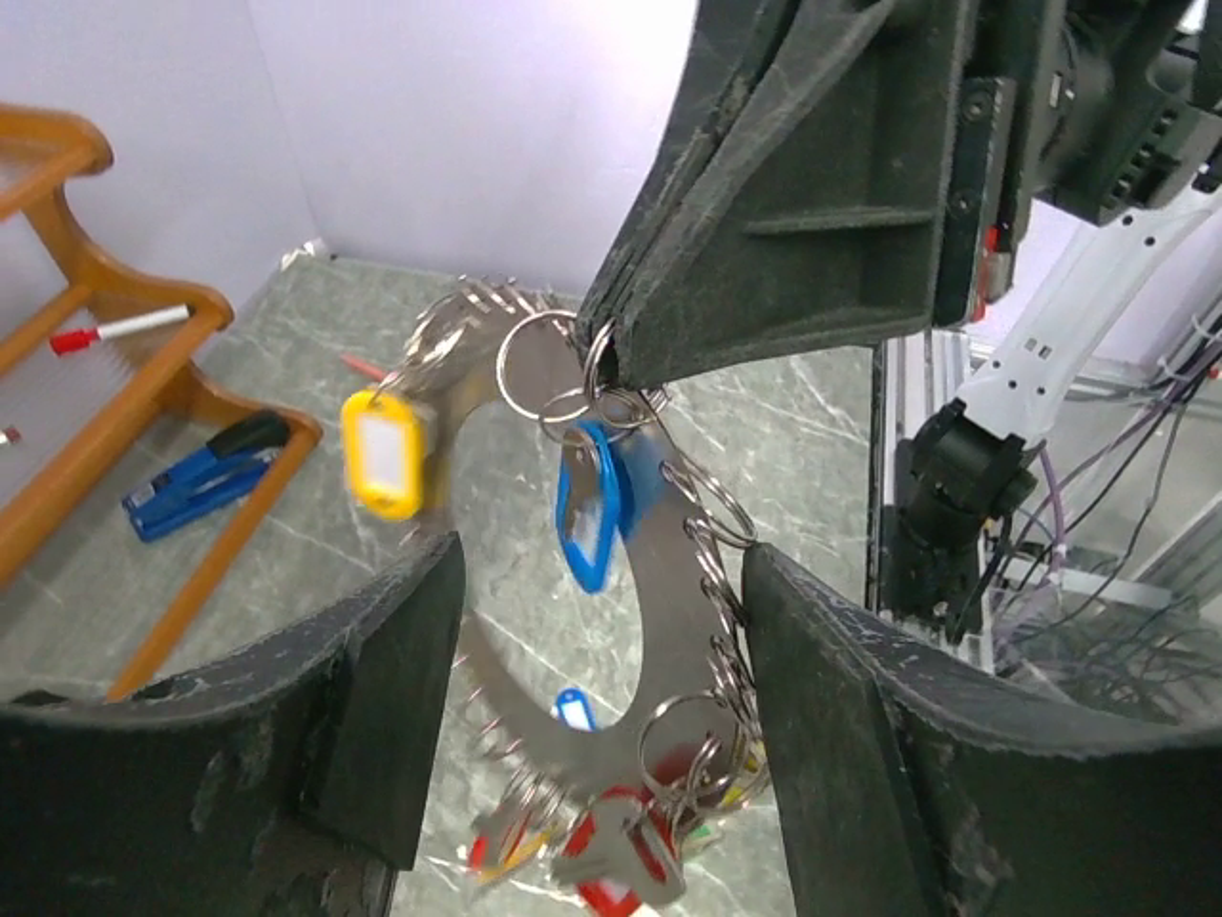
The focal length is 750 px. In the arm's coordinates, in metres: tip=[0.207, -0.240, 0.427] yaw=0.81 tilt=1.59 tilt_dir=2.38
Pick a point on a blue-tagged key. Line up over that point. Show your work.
Blue-tagged key: pixel (587, 495)
Spot straight below the gripper: (615, 557)
Offset right in the picture ≈ -0.005 m
Offset up in the picture ≈ 0.007 m
Picture right, in the arm's axes = (cos(yaw), sin(yaw)) = (cos(0.81), sin(0.81)) = (0.689, 0.724)
Picture up, in the arm's axes = (-sin(yaw), cos(yaw)) = (-0.724, 0.689)
Move = offset right × picture right + offset up × picture up = -0.005 × (0.689, 0.724) + 0.007 × (-0.724, 0.689) = (-0.009, 0.001) m
Goal = tip + move = (0.207, -0.240) + (-0.009, 0.001) = (0.198, -0.239) m
Length of the move = √((-0.009)² + 0.001²) = 0.009 m
Lined up to begin with (within 0.02 m)? 0.009 < 0.02, so yes
